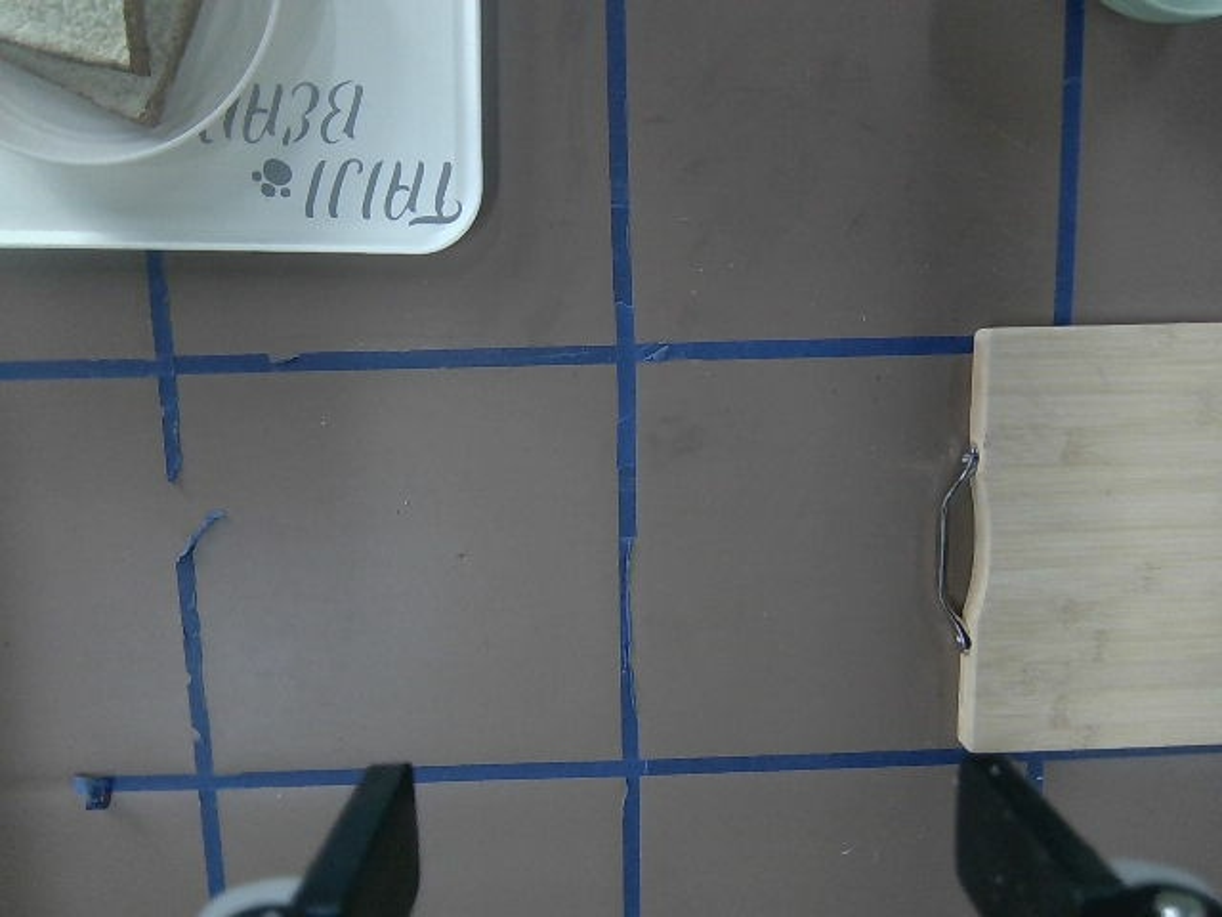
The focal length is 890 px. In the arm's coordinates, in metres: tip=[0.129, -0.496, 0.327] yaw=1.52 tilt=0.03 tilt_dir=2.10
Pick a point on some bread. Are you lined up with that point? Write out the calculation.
Bread: at (134, 96)
Going straight down, the gripper lands at: (623, 506)
Gap right in the image ≈ -0.235 m
Gap up in the image ≈ 0.213 m
Image right, in the arm's axes = (cos(yaw), sin(yaw)) = (cos(1.52), sin(1.52)) = (0.051, 0.999)
Image up, in the arm's axes = (-sin(yaw), cos(yaw)) = (-0.999, 0.051)
Move = gap right * image right + gap up * image up = -0.235 * (0.051, 0.999) + 0.213 * (-0.999, 0.051) = (-0.225, -0.224) m
Goal = tip + move = (0.129, -0.496) + (-0.225, -0.224) = (-0.096, -0.720) m
Distance to move = sqrt((-0.225)^2 + (-0.224)^2) = 0.317 m
Lined up (within 0.02 m)? 0.317 >= 0.02, so no
